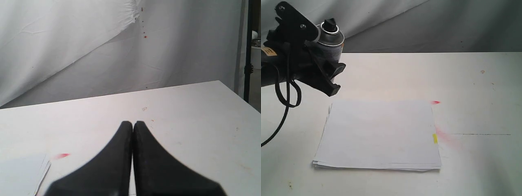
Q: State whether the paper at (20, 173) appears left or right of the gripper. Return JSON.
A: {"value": "left"}
